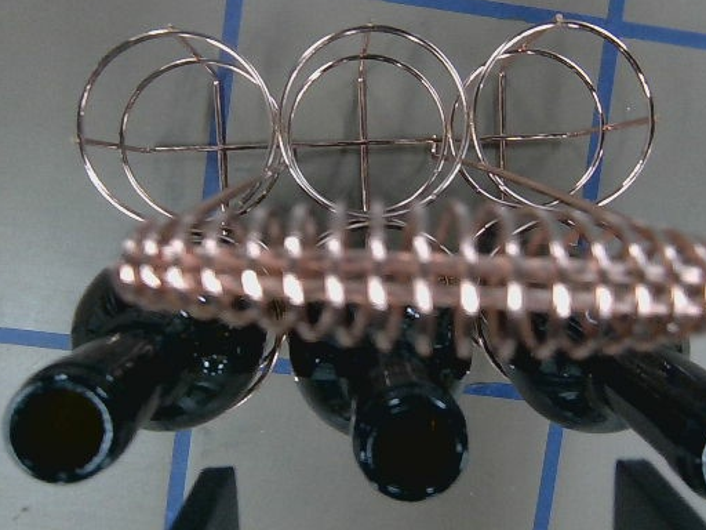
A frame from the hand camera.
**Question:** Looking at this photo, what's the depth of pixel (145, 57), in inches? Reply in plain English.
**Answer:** Depth: 15.2 inches.

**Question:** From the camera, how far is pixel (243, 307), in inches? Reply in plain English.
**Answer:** Roughly 9.1 inches.

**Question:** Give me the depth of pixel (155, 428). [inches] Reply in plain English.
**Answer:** The camera is 9.5 inches from pixel (155, 428).

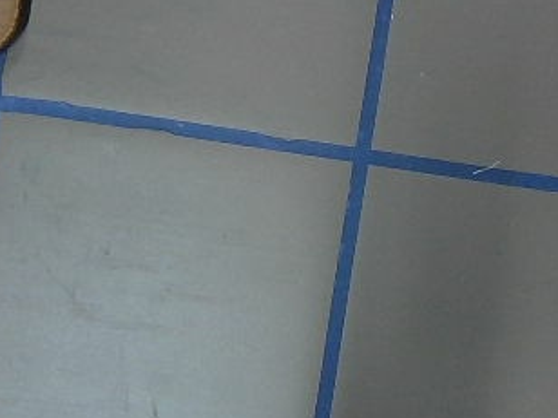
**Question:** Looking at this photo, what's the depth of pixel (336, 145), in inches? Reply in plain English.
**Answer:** Depth: 21.2 inches.

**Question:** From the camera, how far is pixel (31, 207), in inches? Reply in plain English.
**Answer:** Roughly 21.3 inches.

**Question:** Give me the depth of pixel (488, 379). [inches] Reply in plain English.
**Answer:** The camera is 21.0 inches from pixel (488, 379).

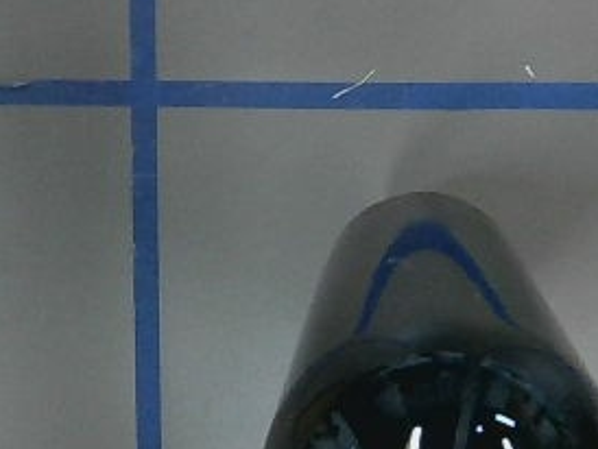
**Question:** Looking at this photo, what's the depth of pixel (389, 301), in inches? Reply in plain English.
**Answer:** Depth: 8.4 inches.

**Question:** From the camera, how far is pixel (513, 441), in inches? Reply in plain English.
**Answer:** Roughly 6.5 inches.

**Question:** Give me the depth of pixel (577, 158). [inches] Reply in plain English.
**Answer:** The camera is 14.4 inches from pixel (577, 158).

